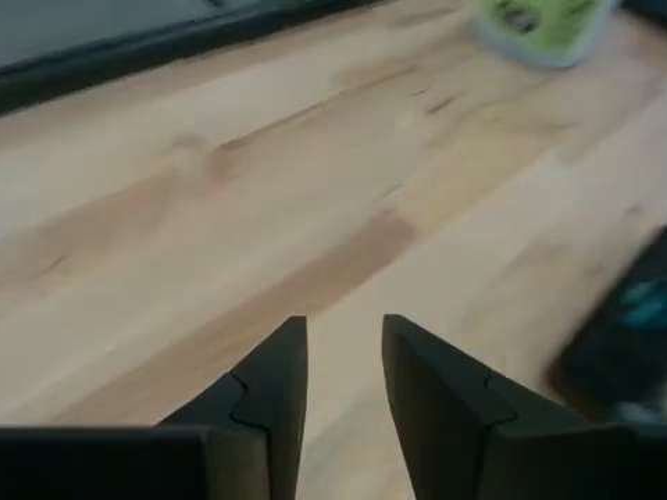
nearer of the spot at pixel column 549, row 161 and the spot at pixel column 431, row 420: spot at pixel column 431, row 420
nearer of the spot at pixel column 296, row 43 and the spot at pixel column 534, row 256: spot at pixel column 534, row 256
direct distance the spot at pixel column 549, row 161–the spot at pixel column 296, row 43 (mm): 225
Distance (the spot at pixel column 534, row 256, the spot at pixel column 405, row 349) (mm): 224
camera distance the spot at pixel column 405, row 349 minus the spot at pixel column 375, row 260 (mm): -171
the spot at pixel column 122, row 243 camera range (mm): 236
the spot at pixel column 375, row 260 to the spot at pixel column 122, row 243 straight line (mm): 140
